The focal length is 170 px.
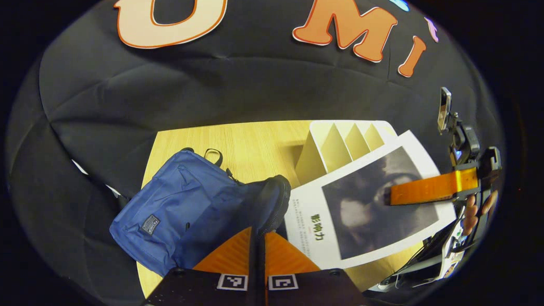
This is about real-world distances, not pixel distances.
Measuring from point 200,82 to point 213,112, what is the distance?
149mm

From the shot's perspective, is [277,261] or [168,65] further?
[168,65]

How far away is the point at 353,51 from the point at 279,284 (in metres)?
0.617

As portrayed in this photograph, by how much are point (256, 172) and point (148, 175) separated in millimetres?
359

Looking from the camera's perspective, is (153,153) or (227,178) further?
(153,153)

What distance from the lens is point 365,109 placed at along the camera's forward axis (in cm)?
70.3

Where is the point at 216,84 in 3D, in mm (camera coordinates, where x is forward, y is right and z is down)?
(441, -159, -234)

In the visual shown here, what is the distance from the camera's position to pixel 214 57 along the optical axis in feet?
1.153

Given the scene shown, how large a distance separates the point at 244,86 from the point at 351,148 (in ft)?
1.289

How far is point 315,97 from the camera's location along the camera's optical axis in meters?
0.582

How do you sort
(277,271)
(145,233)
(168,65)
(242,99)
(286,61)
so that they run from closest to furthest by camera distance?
(277,271)
(145,233)
(168,65)
(286,61)
(242,99)

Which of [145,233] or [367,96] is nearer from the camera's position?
[145,233]

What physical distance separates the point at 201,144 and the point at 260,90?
29.1 centimetres

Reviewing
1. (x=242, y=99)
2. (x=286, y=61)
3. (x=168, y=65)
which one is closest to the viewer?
(x=168, y=65)

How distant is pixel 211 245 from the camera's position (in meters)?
0.252

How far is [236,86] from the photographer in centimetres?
46.8

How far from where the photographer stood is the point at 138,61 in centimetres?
26.8

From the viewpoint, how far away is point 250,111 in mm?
587

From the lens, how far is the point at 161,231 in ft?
0.801

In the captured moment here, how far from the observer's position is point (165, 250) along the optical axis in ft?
0.727

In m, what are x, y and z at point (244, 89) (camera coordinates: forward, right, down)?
(0.485, -0.081, -0.228)

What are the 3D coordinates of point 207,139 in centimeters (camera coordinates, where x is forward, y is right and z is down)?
(56.7, -23.0, -5.7)

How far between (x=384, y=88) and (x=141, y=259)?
1014 millimetres
